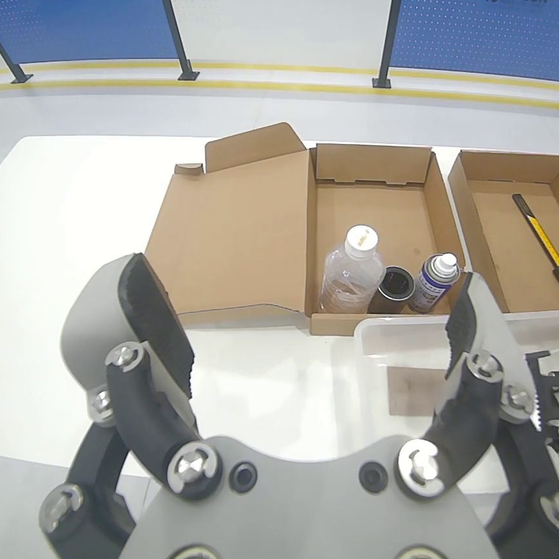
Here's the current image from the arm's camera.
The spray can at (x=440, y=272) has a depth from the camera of 36.9 centimeters.
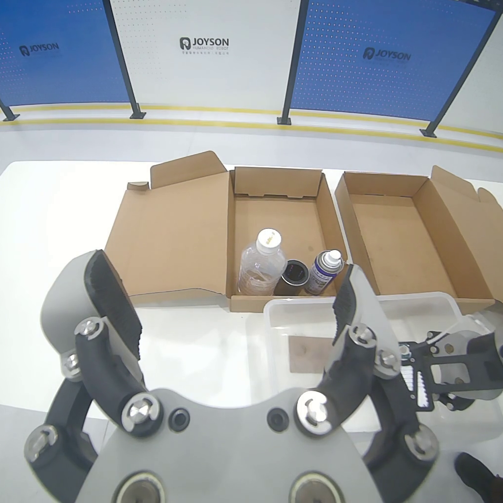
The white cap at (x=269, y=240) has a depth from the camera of 29.7 centimeters.
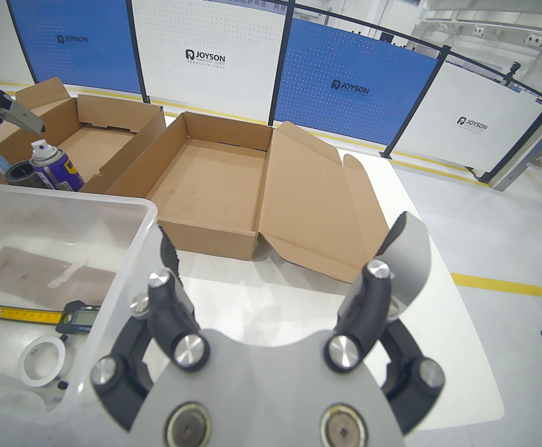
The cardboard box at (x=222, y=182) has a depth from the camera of 41.5 centimeters.
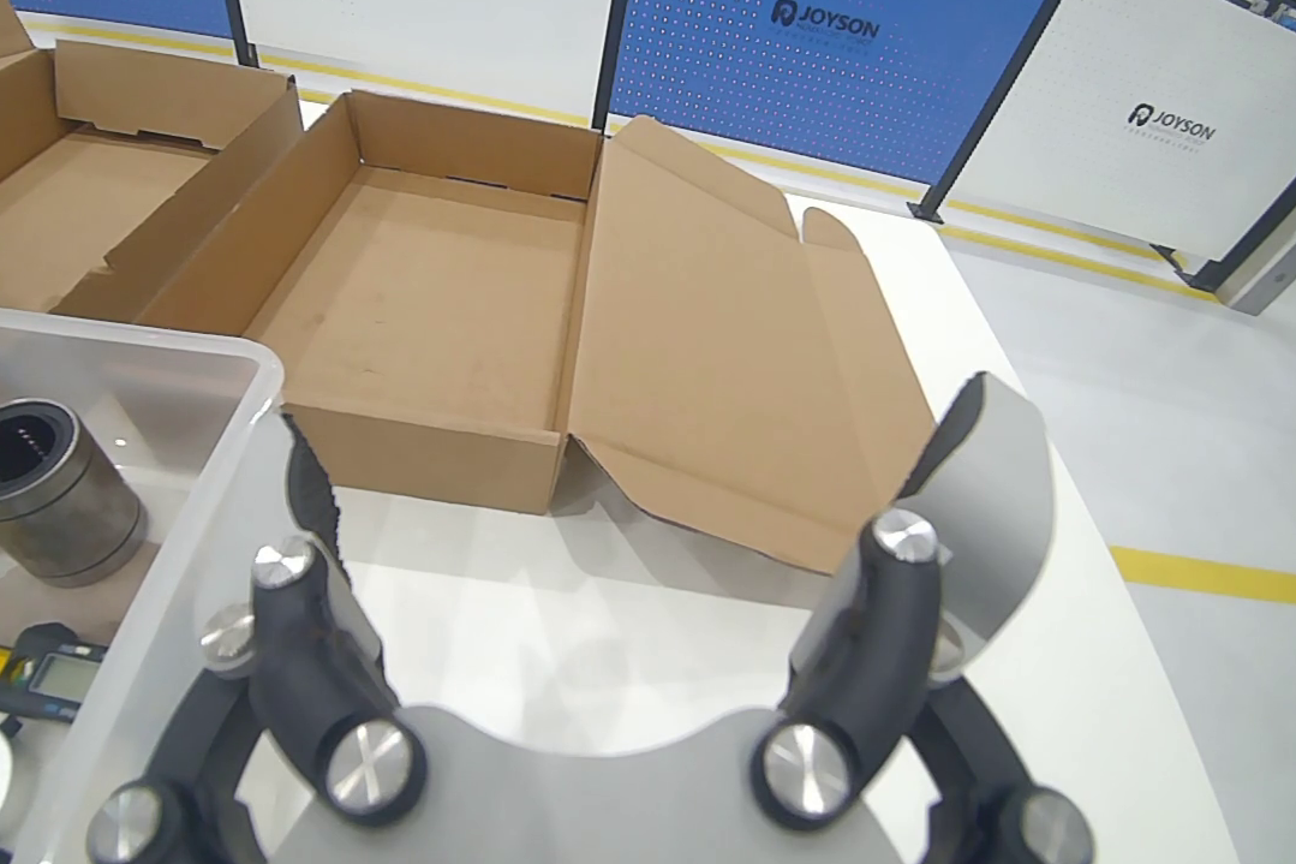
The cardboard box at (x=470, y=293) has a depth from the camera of 41.4 centimeters.
